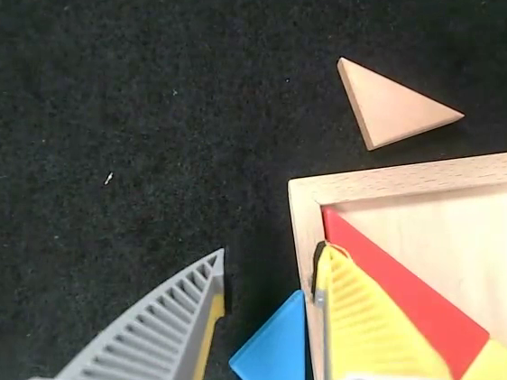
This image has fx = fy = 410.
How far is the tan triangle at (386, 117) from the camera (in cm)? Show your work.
True size ≈ 2.6 cm
Edge pixels: (372, 149), (402, 85)
Size in pixels = √((402 - 372)² + (149 - 85)²) = 71 px
Distance from the camera = focal length · true size / size in pixels = 410 · 2.6 / 71 = 15.0 cm
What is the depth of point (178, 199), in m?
0.149
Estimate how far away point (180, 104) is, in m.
0.154
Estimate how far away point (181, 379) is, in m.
0.083
